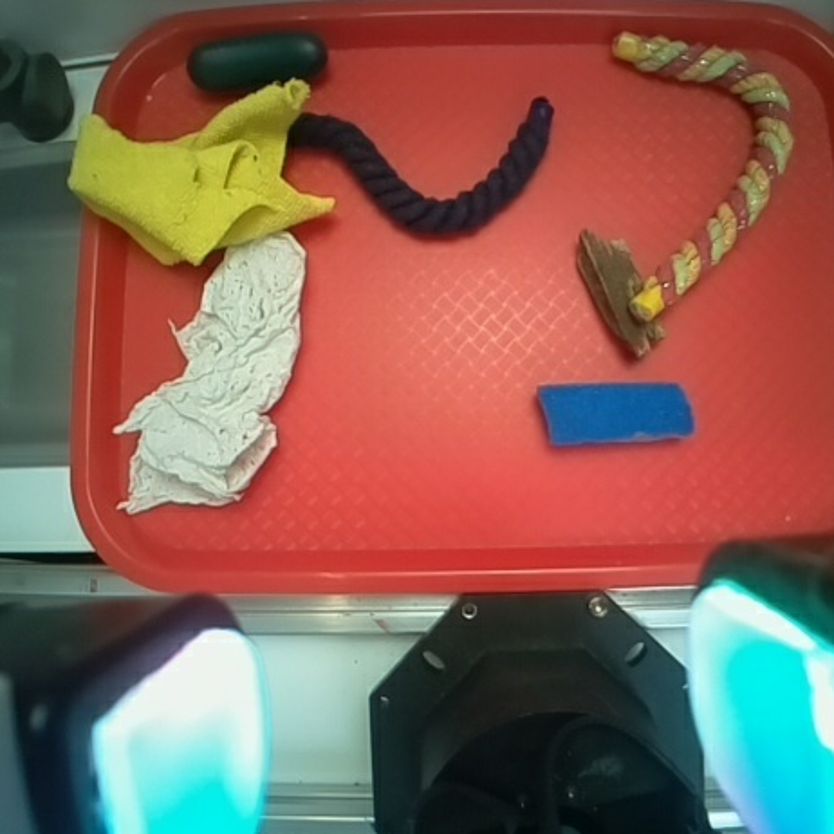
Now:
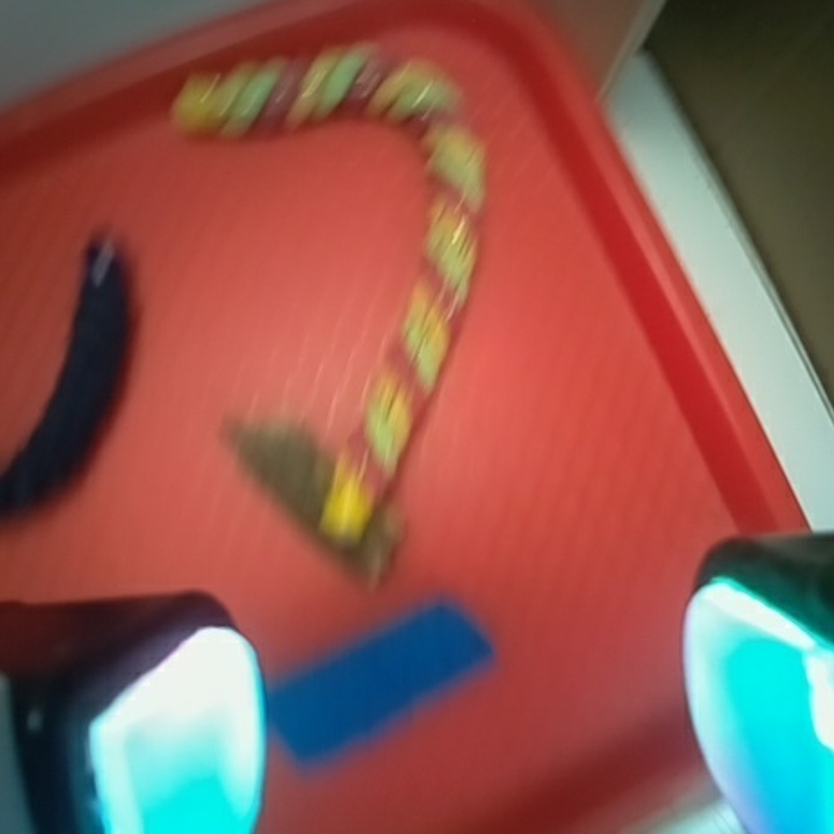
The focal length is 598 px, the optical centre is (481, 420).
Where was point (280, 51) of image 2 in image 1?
[685, 38]
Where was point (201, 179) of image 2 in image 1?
[615, 89]
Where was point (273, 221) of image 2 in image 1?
[650, 131]
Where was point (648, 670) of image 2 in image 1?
[773, 502]
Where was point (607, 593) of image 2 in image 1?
[766, 442]
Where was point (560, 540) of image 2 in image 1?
[750, 396]
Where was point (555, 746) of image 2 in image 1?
[697, 519]
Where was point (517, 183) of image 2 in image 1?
[806, 171]
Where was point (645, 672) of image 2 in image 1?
[771, 502]
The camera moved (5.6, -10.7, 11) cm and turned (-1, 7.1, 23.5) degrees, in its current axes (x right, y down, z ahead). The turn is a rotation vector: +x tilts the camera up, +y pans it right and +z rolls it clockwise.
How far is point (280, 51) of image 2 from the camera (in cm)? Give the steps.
In image 1: (685, 38)
Lens distortion: too large to triangulate
Estimated depth ≈ 21.4 cm
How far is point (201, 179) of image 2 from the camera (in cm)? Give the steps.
In image 1: (615, 89)
Lens distortion: too large to triangulate
Estimated depth ≈ 21.0 cm
